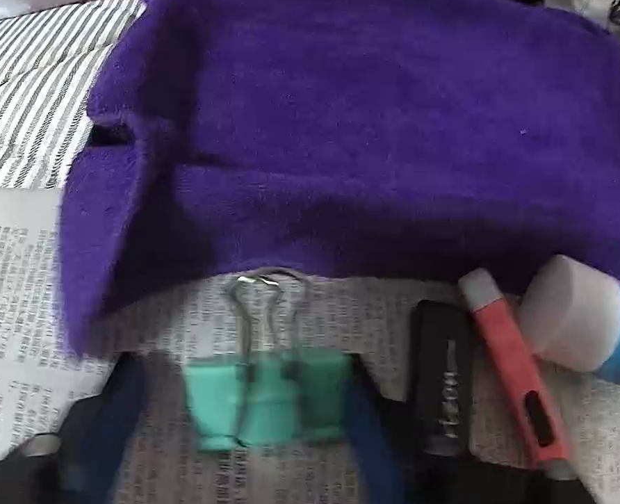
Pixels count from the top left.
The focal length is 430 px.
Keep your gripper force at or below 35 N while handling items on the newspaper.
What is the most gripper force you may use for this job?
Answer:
35 N
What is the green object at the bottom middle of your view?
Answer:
It is a green binder clip with metal handles.
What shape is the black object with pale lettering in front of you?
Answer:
Long and rectangular
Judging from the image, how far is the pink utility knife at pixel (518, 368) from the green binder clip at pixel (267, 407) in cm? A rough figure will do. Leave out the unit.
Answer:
8
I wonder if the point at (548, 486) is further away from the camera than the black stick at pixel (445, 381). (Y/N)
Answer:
N
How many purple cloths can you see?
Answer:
There is one purple cloth.
